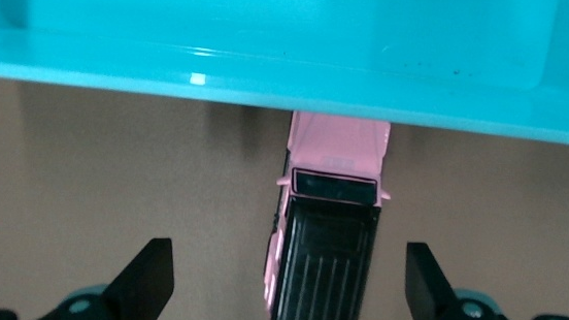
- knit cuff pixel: no knit cuff visible
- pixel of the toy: (327, 257)
